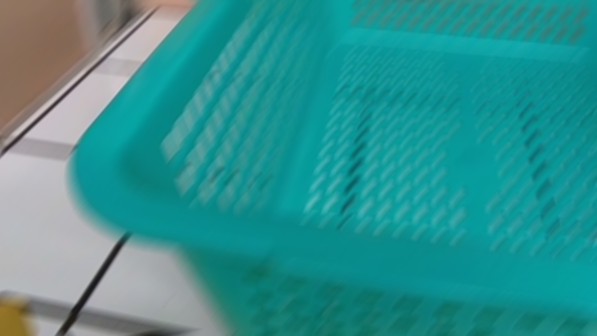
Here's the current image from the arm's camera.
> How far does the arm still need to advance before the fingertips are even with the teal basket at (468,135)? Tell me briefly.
Around 22.8cm forward.
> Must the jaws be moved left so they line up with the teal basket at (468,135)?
No.
